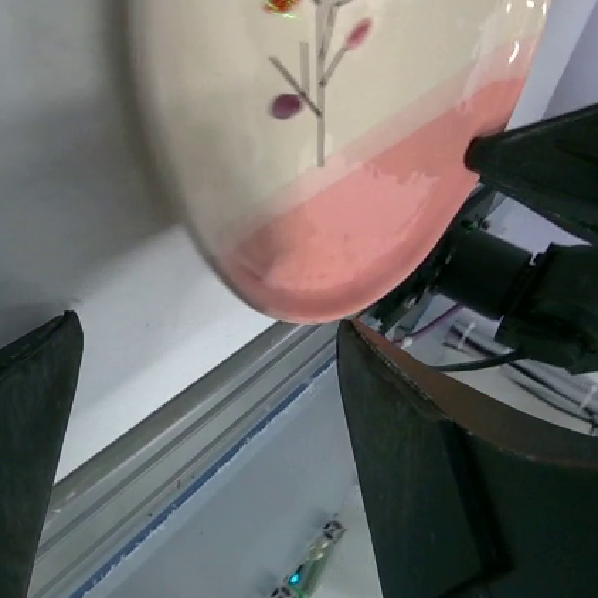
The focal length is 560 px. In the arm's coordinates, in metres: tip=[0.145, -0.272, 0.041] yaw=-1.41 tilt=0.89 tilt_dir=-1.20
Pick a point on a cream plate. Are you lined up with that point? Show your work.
Cream plate: at (323, 65)
Going straight down, the gripper lands at: (123, 273)
Error right in the image: about 0.072 m
Error up in the image: about 0.046 m
Image right, in the arm's axes = (cos(yaw), sin(yaw)) = (cos(-1.41), sin(-1.41)) = (0.160, -0.987)
Image up, in the arm's axes = (-sin(yaw), cos(yaw)) = (0.987, 0.160)
Move = error right * image right + error up * image up = 0.072 * (0.160, -0.987) + 0.046 * (0.987, 0.160) = (0.057, -0.064) m
Target = tip + move = (0.145, -0.272) + (0.057, -0.064) = (0.202, -0.336) m
Distance to move = sqrt(0.057^2 + (-0.064)^2) = 0.086 m
Lined up (within 0.02 m)? 0.086 >= 0.02, so no
